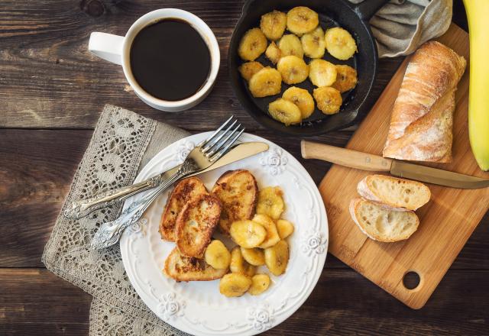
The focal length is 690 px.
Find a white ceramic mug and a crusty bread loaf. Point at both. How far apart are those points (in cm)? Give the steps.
White ceramic mug: pixel (124, 46), depth ≈ 66.7 cm
Crusty bread loaf: pixel (425, 105), depth ≈ 70.9 cm
Difference in the image plane ≈ 30.7 cm
Depth difference = 70.9 − 66.7 = 4.2 cm
Straight-line distance = √(difference in the image plane² + depth difference²) = √(30.7² + 4.2²) = 31.0 cm
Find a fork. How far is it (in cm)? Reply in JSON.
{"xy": [185, 169], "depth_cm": 71.2}
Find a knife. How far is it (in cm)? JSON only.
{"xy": [155, 181], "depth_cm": 70.6}
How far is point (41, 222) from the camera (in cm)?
75.2
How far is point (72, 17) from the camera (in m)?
0.747
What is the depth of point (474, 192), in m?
0.744
